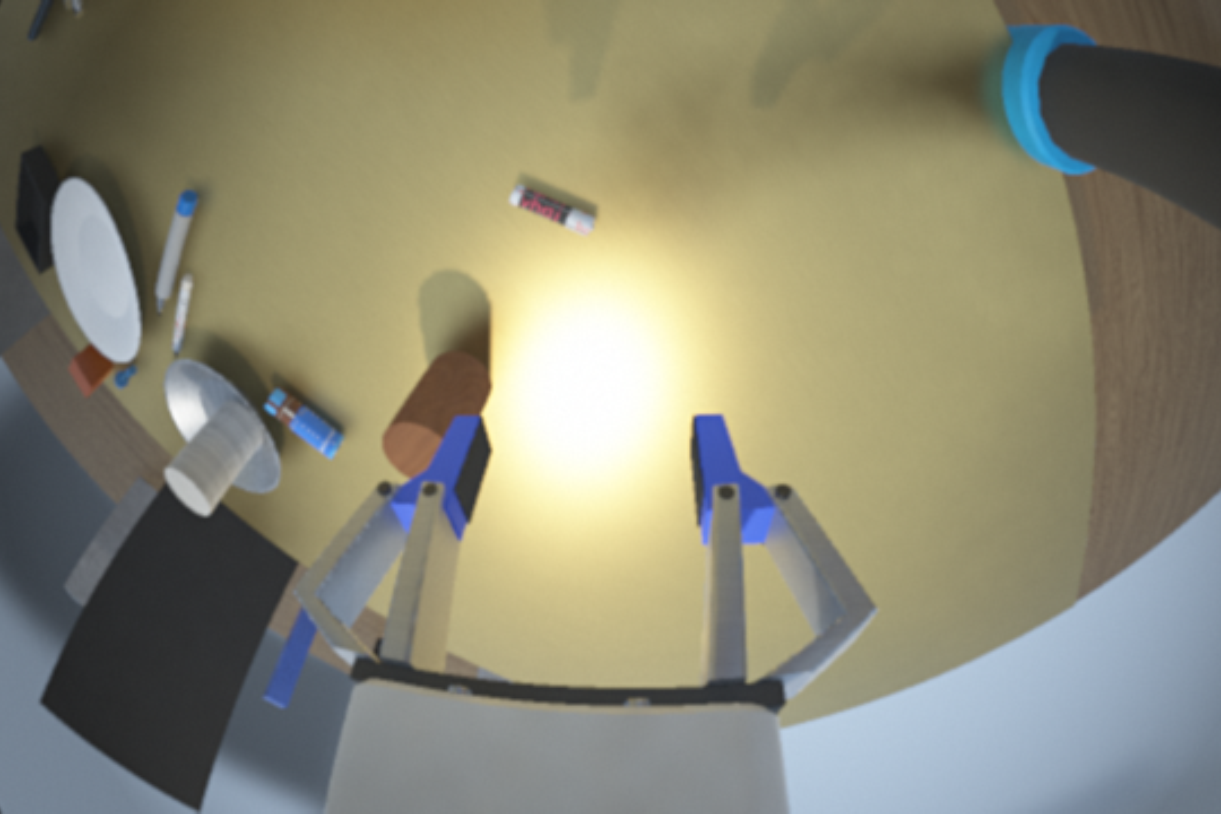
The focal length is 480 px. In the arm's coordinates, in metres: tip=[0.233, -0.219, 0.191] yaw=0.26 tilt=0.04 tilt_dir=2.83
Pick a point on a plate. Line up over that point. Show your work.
Plate: at (200, 401)
Spot straight below the gripper: (617, 283)
Offset right in the image ≈ -0.405 m
Offset up in the image ≈ -0.081 m
Image right, in the arm's axes = (cos(yaw), sin(yaw)) = (cos(0.26), sin(0.26)) = (0.966, 0.257)
Image up, in the arm's axes = (-sin(yaw), cos(yaw)) = (-0.257, 0.966)
Move = offset right × image right + offset up × image up = -0.405 × (0.966, 0.257) + (-0.081) × (-0.257, 0.966) = (-0.370, -0.182) m
Target = tip + move = (0.233, -0.219) + (-0.370, -0.182) = (-0.137, -0.401) m
Length of the move = √((-0.370)² + (-0.182)²) = 0.412 m
Already lined up (within 0.02 m)? 0.412 ≥ 0.02, so no
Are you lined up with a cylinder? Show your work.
Cylinder: at (435, 410)
Spot straight below the gripper: (617, 283)
Offset right in the image ≈ -0.096 m
Offset up in the image ≈ -0.045 m
Image right, in the arm's axes = (cos(yaw), sin(yaw)) = (cos(0.26), sin(0.26)) = (0.966, 0.257)
Image up, in the arm's axes = (-sin(yaw), cos(yaw)) = (-0.257, 0.966)
Move = offset right × image right + offset up × image up = -0.096 × (0.966, 0.257) + (-0.045) × (-0.257, 0.966) = (-0.081, -0.068) m
Target = tip + move = (0.233, -0.219) + (-0.081, -0.068) = (0.152, -0.287) m
Length of the move = √((-0.081)² + (-0.068)²) = 0.106 m
Lined up (within 0.02 m)? 0.106 ≥ 0.02, so no
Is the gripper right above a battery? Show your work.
Battery: at (552, 209)
Spot straight below the gripper: (617, 283)
Offset right in the image ≈ -0.030 m
Offset up in the image ≈ 0.045 m
Image right, in the arm's axes = (cos(yaw), sin(yaw)) = (cos(0.26), sin(0.26)) = (0.966, 0.257)
Image up, in the arm's axes = (-sin(yaw), cos(yaw)) = (-0.257, 0.966)
Move = offset right × image right + offset up × image up = -0.030 × (0.966, 0.257) + 0.045 × (-0.257, 0.966) = (-0.041, 0.036) m
Target = tip + move = (0.233, -0.219) + (-0.041, 0.036) = (0.192, -0.183) m
Length of the move = √((-0.041)² + 0.036²) = 0.055 m
Lined up (within 0.02 m)? 0.055 ≥ 0.02, so no
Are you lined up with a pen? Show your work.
Pen: at (182, 313)
Spot straight below the gripper: (617, 283)
Offset right in the image ≈ -0.360 m
Offset up in the image ≈ 0.011 m (measured in the arm's xy plane; from this camera angle, the point appears below the landing spot)
Image right, in the arm's axes = (cos(yaw), sin(yaw)) = (cos(0.26), sin(0.26)) = (0.966, 0.257)
Image up, in the arm's axes = (-sin(yaw), cos(yaw)) = (-0.257, 0.966)
Move = offset right × image right + offset up × image up = -0.360 × (0.966, 0.257) + 0.011 × (-0.257, 0.966) = (-0.351, -0.082) m
Target = tip + move = (0.233, -0.219) + (-0.351, -0.082) = (-0.118, -0.301) m
Length of the move = √((-0.351)² + (-0.082)²) = 0.360 m
Lined up (within 0.02 m)? 0.360 ≥ 0.02, so no
